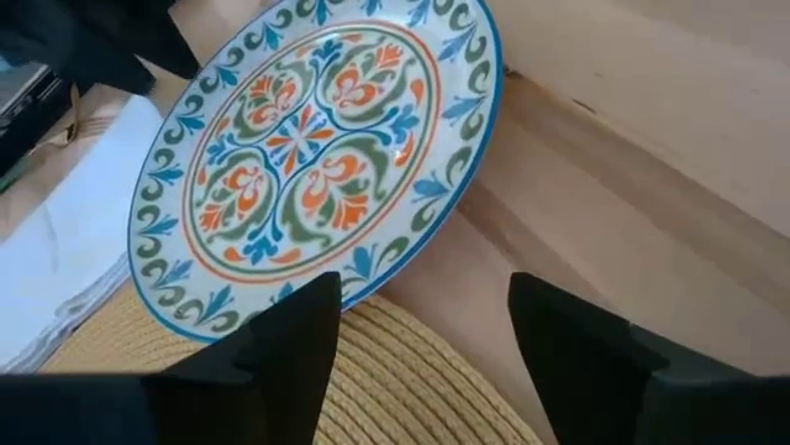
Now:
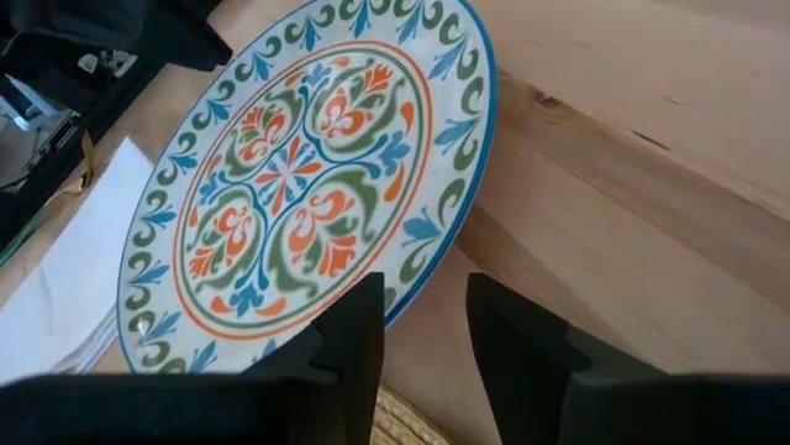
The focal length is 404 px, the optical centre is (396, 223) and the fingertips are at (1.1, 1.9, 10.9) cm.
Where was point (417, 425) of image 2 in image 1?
[439, 344]
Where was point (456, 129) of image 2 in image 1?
[463, 105]
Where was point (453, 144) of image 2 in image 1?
[460, 117]
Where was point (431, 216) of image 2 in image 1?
[439, 178]
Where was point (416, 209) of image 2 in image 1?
[425, 172]
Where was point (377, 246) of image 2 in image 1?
[388, 203]
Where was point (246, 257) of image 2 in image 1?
[258, 212]
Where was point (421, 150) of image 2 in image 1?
[430, 122]
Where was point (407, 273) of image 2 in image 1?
[419, 224]
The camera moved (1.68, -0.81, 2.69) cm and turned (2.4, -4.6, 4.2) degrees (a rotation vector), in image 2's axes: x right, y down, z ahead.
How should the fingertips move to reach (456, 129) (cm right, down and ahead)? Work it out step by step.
Same point in image 1: (463, 105)
Lens distortion: small
Without the rotation = (463, 105) rotated by (-2.4, 4.6, -4.2) degrees = (488, 116)
Disparity in x = 488 − 456 = 32 px
Pixels from centre = 488 − 396 = 92 px
Depth = (focal length × move right − pixels from centre × move ahead) ÷ disparity = (404 × 1.68 − 92 × 2.69) ÷ 32 = (678.72 − 247.48) ÷ 32 = 431.24 ÷ 32 = 13.5 cm
Right of the camera = (x − centre x) × depth ÷ focal length = (456 − 396) × 13.5 ÷ 404 = 2.0 cm
Down from the camera = (y − centre y) × depth ÷ focal length = (129 − 223) × 13.5 ÷ 404 = -3.1 cm
Offset = (right, down, depth) − fingertips = (2.0, -3.1, 13.5) − (1.1, 1.9, 10.9) = (0.9, -5.0, 2.6) cm
Between the fingers? no
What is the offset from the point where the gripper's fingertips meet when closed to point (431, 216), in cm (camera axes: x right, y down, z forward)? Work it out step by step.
Same point in image 1: (439, 178)
Lens distortion: small
Without the rotation = (439, 178) rotated by (-2.4, 4.6, -4.2) degrees = (469, 190)
Disparity in x = 469 − 431 = 38 px
Pixels from centre = 469 − 396 = 73 px
Depth = (focal length × move right − pixels from centre × move ahead) ÷ disparity = (404 × 1.68 − 73 × 2.69) ÷ 38 = (678.72 − 196.37) ÷ 38 = 482.35 ÷ 38 = 12.7 cm
Right of the camera = (x − centre x) × depth ÷ focal length = (431 − 396) × 12.7 ÷ 404 = 1.1 cm
Down from the camera = (y − centre y) × depth ÷ focal length = (216 − 223) × 12.7 ÷ 404 = -0.2 cm
Offset = (right, down, depth) − fingertips = (1.1, -0.2, 12.7) − (1.1, 1.9, 10.9) = (0.0, -2.1, 1.8) cm
Between the fingers? no
